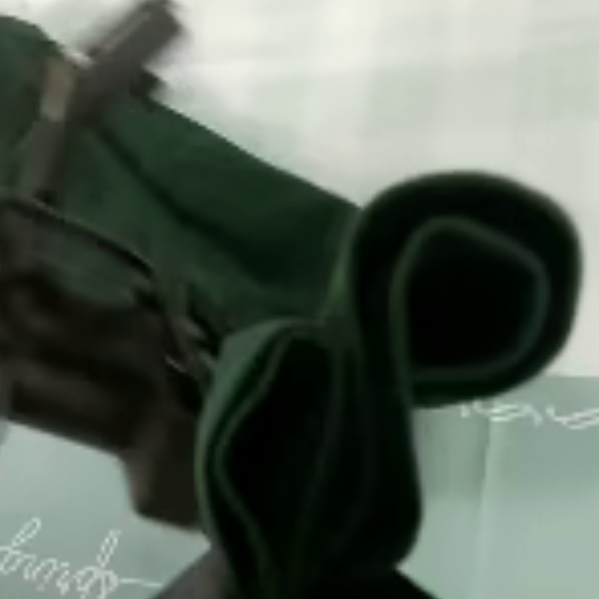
Input: The surface at (x=552, y=588) or the surface at (x=99, y=499): which one is nearer the camera?
Output: Measured from the camera, the closer of the surface at (x=552, y=588) and the surface at (x=99, y=499) is the surface at (x=552, y=588).
Input: Report the point-to-point distance between the surface at (x=54, y=487) and the surface at (x=285, y=257).
Output: The segment joining the surface at (x=54, y=487) and the surface at (x=285, y=257) has a length of 0.205 m.
Input: Based on this photo, what's the distance between the surface at (x=99, y=499) and the surface at (x=22, y=475)?
Output: From the surface at (x=99, y=499) to the surface at (x=22, y=475) it is 0.066 m.
Input: What's the camera's distance to the surface at (x=54, y=487)?
Output: From the viewpoint of this photo, the surface at (x=54, y=487) is 0.551 m away.
Input: I want the one farther from the camera, the surface at (x=22, y=475) or the surface at (x=418, y=46).
Output: Ranking the surface at (x=22, y=475) and the surface at (x=418, y=46) by depth, the farther comes out as the surface at (x=22, y=475).
Input: What depth does the camera see the surface at (x=362, y=115) at?
Output: The surface at (x=362, y=115) sits 0.494 m from the camera.
Input: What's the as-the-crow-flies distance from the surface at (x=362, y=115) to the surface at (x=552, y=588)?
Output: The vector from the surface at (x=362, y=115) to the surface at (x=552, y=588) has a length of 0.253 m.
Input: From where this photo was taken, how far away is the surface at (x=285, y=257)?
Output: The distance from the camera to the surface at (x=285, y=257) is 0.490 m.
